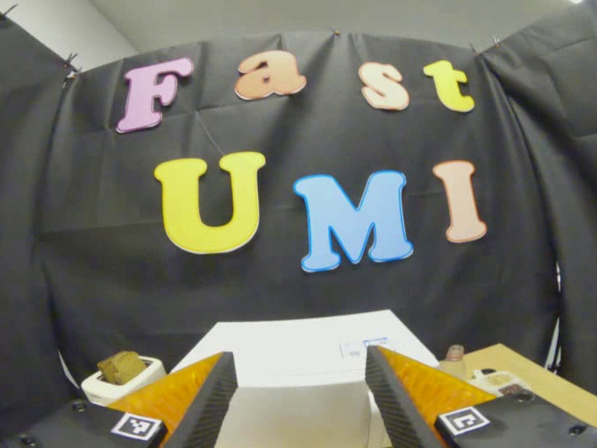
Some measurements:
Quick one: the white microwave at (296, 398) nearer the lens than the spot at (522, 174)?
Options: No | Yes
Yes
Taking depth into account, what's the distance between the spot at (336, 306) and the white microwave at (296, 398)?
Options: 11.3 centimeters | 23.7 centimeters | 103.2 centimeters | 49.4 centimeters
49.4 centimeters
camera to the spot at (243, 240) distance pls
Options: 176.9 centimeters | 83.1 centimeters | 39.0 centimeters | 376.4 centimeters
83.1 centimeters
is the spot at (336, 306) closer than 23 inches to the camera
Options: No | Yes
No
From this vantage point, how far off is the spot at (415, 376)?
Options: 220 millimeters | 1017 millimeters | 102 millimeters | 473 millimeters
102 millimeters
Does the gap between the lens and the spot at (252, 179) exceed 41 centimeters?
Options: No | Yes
Yes
